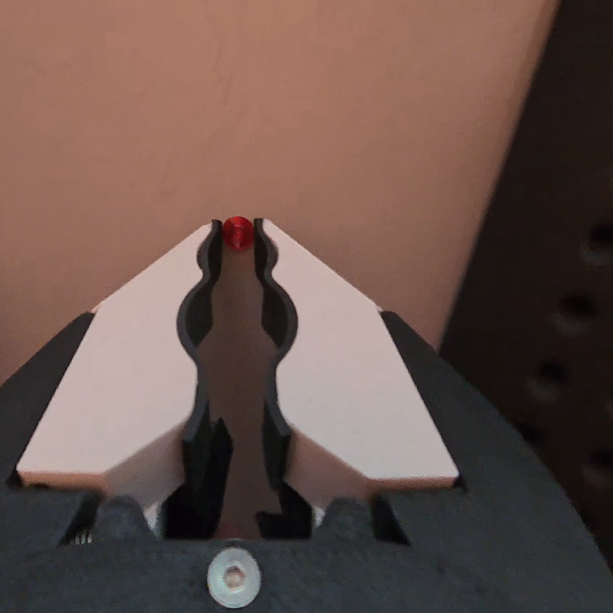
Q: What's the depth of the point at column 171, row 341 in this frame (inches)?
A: about 3.3 inches
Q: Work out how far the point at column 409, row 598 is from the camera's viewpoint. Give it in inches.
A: about 2.1 inches
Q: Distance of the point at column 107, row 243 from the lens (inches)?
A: about 5.8 inches
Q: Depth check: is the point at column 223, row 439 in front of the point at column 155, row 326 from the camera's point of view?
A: no
